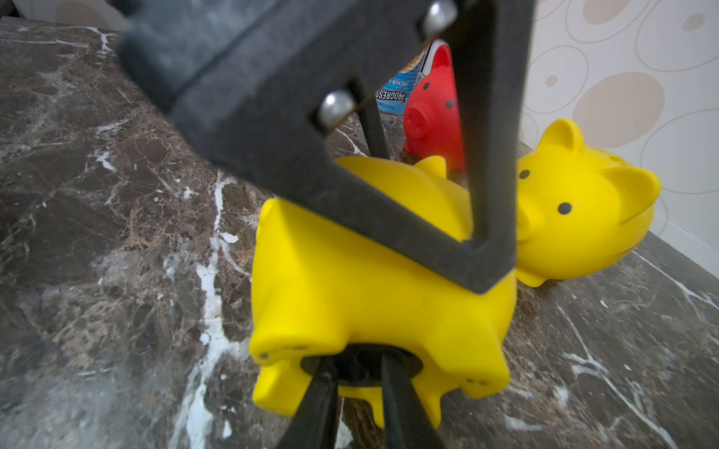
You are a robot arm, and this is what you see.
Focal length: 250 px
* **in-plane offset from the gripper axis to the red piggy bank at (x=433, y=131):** right: 8 cm, then up: 5 cm
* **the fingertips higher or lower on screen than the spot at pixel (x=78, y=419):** higher
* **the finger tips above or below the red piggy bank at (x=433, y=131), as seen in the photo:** below
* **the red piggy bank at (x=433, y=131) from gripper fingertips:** 23 cm
